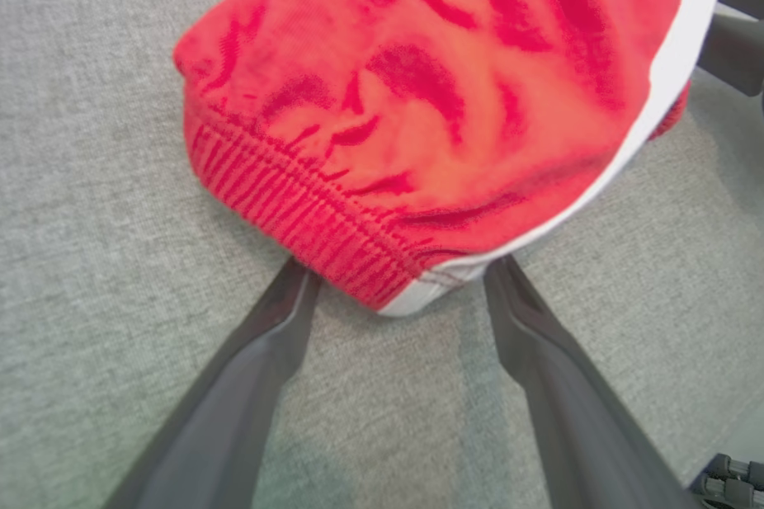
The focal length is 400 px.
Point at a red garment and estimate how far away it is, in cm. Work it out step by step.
Location: (431, 91)
Edges: (185, 133), (650, 133)
Size in the image = 650 - 185 = 465 px
True size ~ 10.2 cm
Depth = focal length * true size / size in the image = 400 * 10.2 / 465 = 8.8 cm
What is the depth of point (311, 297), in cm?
8.8
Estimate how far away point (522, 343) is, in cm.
7.9
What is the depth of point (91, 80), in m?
0.098
